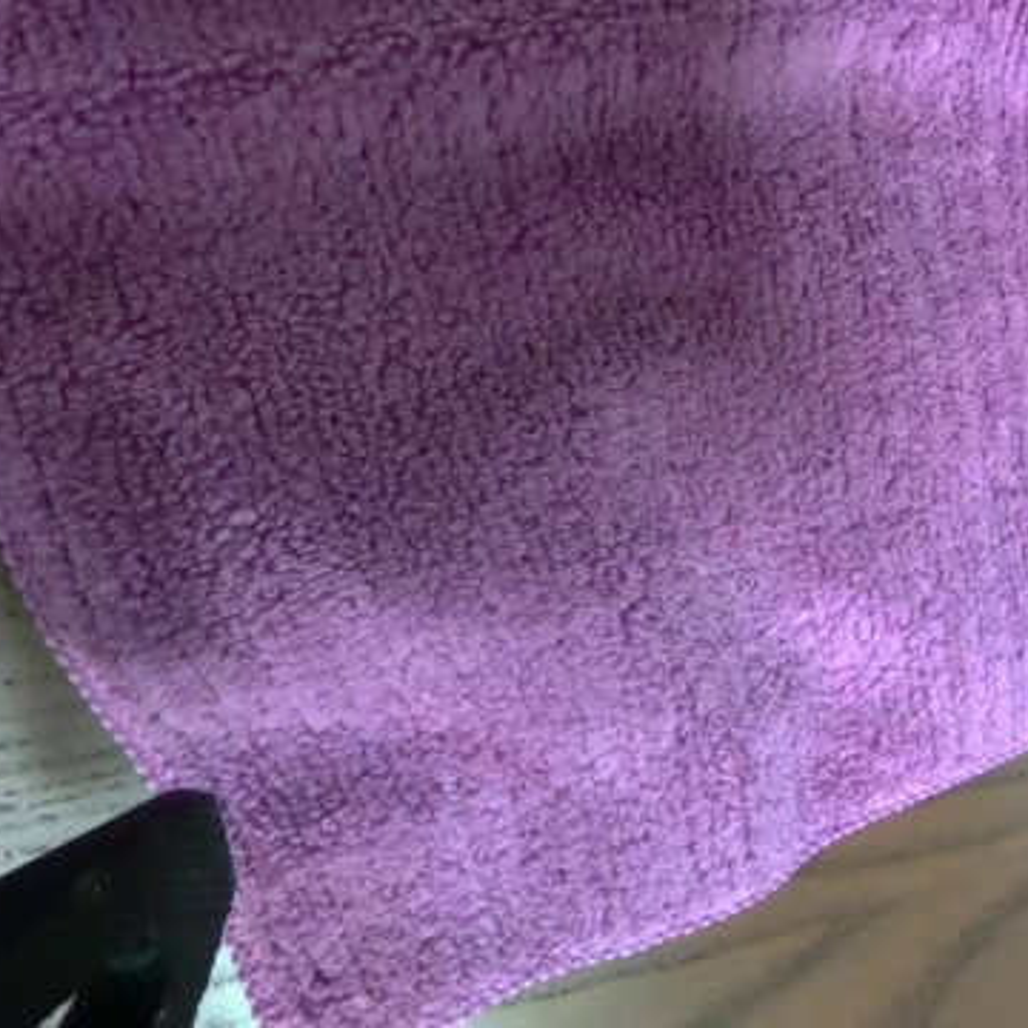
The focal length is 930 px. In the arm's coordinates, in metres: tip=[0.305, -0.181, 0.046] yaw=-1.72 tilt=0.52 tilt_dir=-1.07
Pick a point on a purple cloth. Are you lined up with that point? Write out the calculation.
Purple cloth: at (669, 404)
Going straight down, the gripper lands at: (502, 693)
Gap right in the picture ≈ 0.028 m
Gap up in the picture ≈ 0.044 m
Picture right, in the arm's axes = (cos(yaw), sin(yaw)) = (cos(-1.72), sin(-1.72)) = (-0.149, -0.989)
Picture up, in the arm's axes = (-sin(yaw), cos(yaw)) = (0.989, -0.149)
Move = gap right × picture right + gap up × picture up = 0.028 × (-0.149, -0.989) + 0.044 × (0.989, -0.149) = (0.039, -0.034) m
New position = tip + move = (0.305, -0.181) + (0.039, -0.034) = (0.344, -0.215) m
Distance to move = √(0.039² + (-0.034)²) = 0.052 m
Lined up (within 0.02 m)? 0.052 ≥ 0.02, so no
